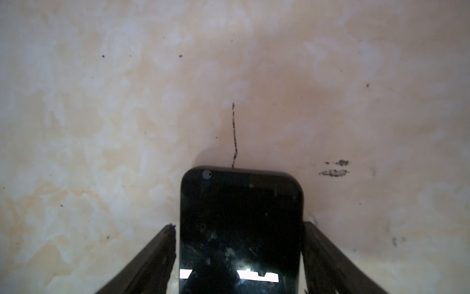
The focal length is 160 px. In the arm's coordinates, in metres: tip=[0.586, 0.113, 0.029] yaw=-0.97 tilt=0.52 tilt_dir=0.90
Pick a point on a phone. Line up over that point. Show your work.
Phone: at (240, 242)
Spot straight below the gripper: (236, 237)
Error right in the image ≈ 0.002 m
Error up in the image ≈ -0.002 m
Image right, in the arm's axes = (cos(yaw), sin(yaw)) = (cos(-0.97), sin(-0.97)) = (0.565, -0.825)
Image up, in the arm's axes = (-sin(yaw), cos(yaw)) = (0.825, 0.565)
Move = error right × image right + error up × image up = 0.002 × (0.565, -0.825) + (-0.002) × (0.825, 0.565) = (-0.001, -0.003) m
Goal = tip + move = (0.586, 0.113) + (-0.001, -0.003) = (0.585, 0.110) m
Distance to move = √((-0.001)² + (-0.003)²) = 0.003 m
Lined up before the move (within 0.02 m)? 0.003 < 0.02, so yes
